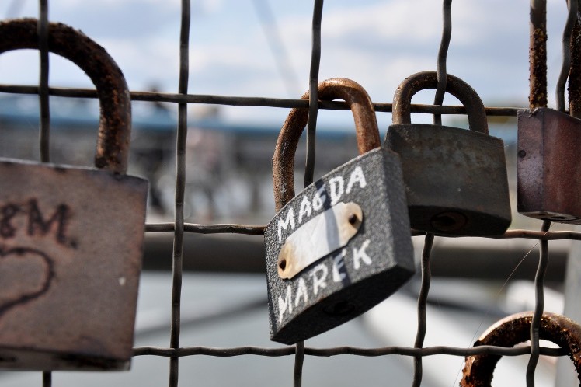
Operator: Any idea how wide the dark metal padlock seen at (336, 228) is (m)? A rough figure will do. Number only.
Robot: 0.04
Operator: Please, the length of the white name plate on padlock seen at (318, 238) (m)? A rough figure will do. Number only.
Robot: 0.03
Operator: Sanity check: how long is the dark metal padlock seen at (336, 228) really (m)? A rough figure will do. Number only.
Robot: 0.08
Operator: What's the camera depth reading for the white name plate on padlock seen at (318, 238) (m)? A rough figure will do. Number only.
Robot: 0.34
